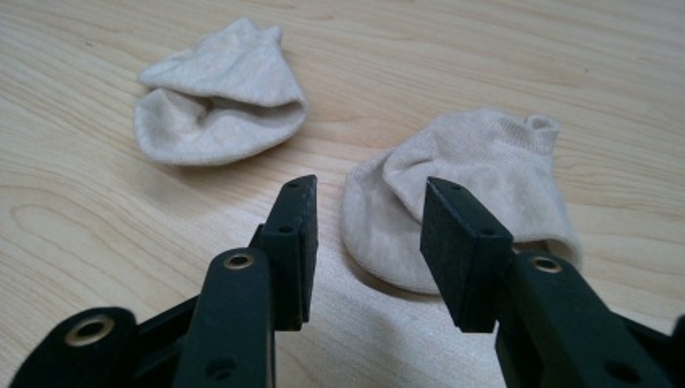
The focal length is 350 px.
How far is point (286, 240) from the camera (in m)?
0.071
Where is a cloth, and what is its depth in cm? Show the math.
Pixel: (225, 109)
Edges: (138, 141), (288, 66)
Apparent size = √((288 − 138)² + (141 − 66)²) = 168 px
True size ≈ 7.9 cm
Depth = focal length × true size / apparent size = 350 × 7.9 / 168 = 16.5 cm
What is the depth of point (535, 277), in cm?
6.3
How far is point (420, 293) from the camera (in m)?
0.134
